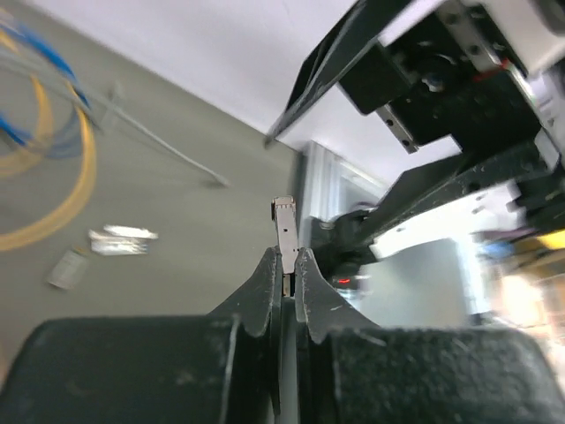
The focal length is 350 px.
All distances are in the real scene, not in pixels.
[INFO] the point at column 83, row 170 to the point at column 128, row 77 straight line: 21 cm
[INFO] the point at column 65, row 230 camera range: 43 cm
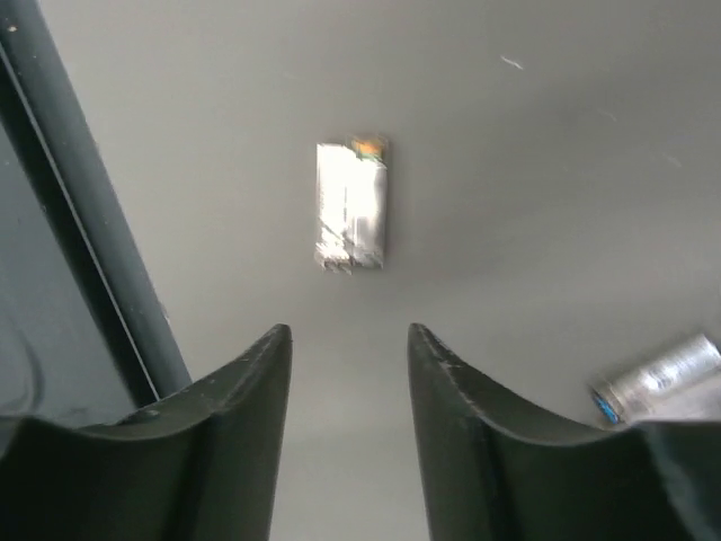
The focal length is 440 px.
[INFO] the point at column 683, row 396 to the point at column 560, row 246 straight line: 10 cm
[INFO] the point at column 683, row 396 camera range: 21 cm
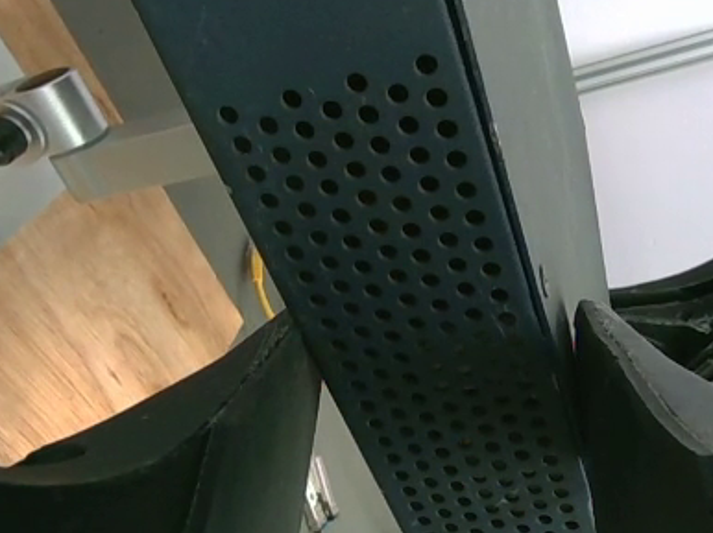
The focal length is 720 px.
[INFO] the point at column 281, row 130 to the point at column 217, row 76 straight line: 1 cm
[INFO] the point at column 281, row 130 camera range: 11 cm
